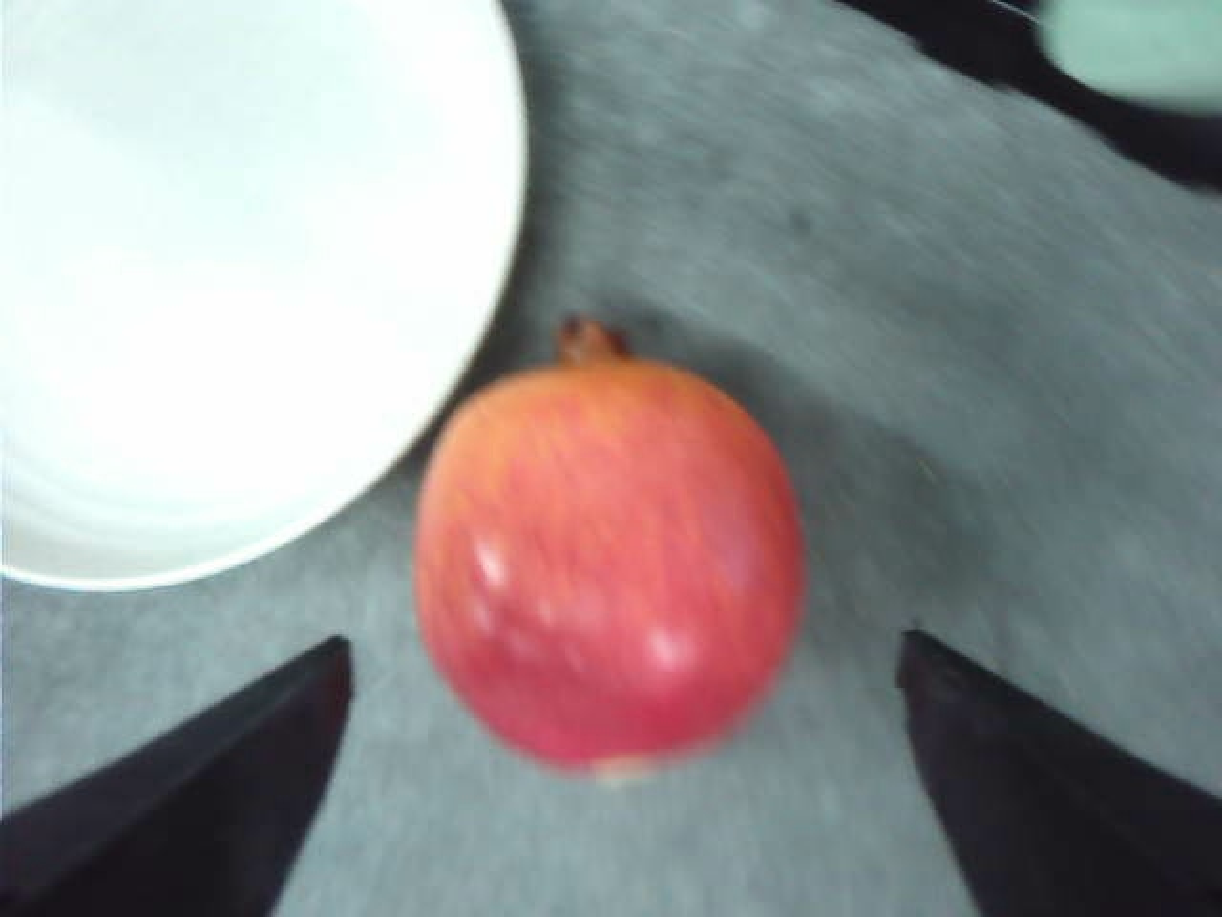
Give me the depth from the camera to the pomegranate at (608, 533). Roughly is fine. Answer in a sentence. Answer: Relative to the camera, the pomegranate at (608, 533) sits at a depth of 14 centimeters.
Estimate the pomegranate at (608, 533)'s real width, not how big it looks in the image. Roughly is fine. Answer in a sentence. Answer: The physical width of the pomegranate at (608, 533) comes out to 7 centimeters.
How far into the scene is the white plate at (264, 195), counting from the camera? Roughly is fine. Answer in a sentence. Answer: Measured from the camera, the white plate at (264, 195) is 24 centimeters away.
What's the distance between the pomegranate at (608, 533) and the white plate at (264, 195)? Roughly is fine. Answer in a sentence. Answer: A straight line from the pomegranate at (608, 533) to the white plate at (264, 195) would be 16 centimeters long.
